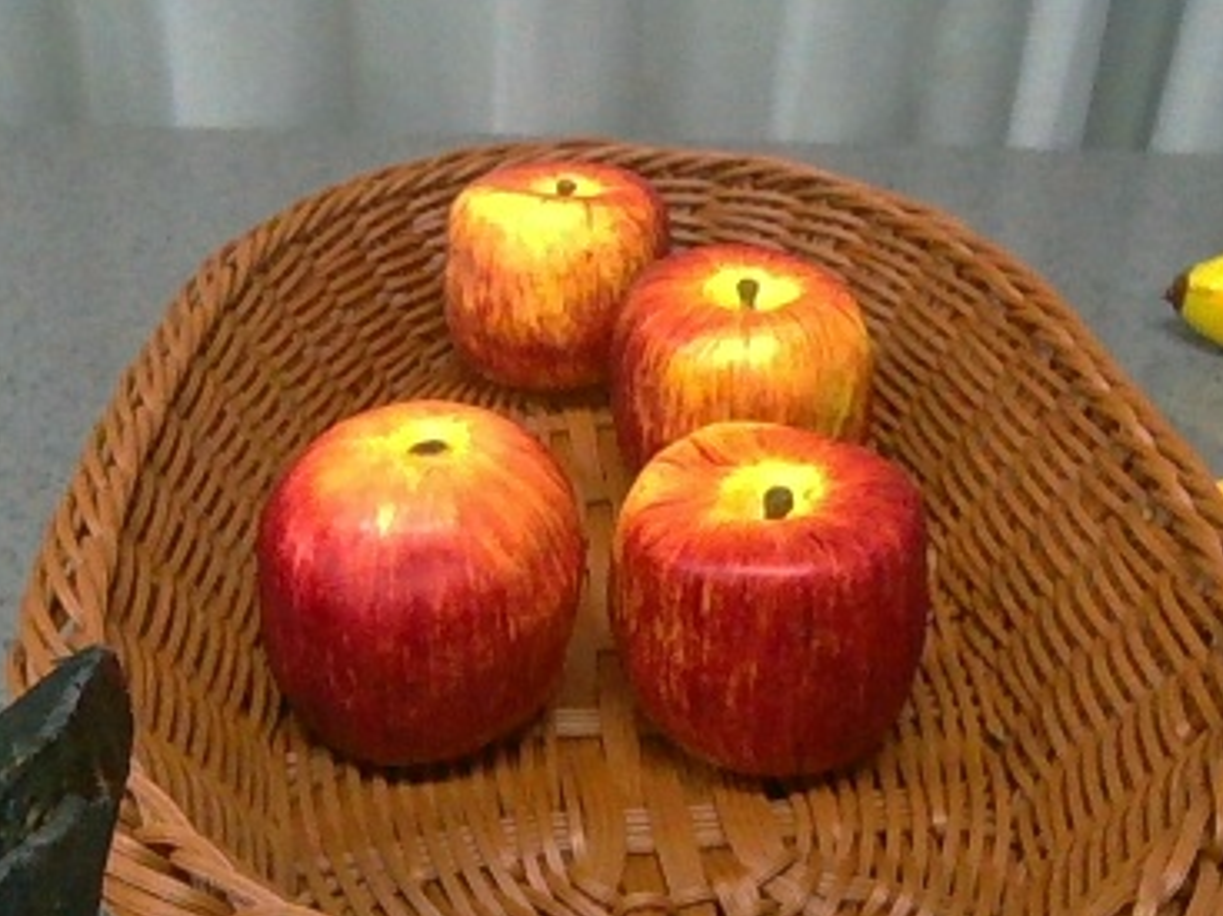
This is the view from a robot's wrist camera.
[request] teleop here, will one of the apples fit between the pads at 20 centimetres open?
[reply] yep
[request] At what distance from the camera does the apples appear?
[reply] 24.6 centimetres
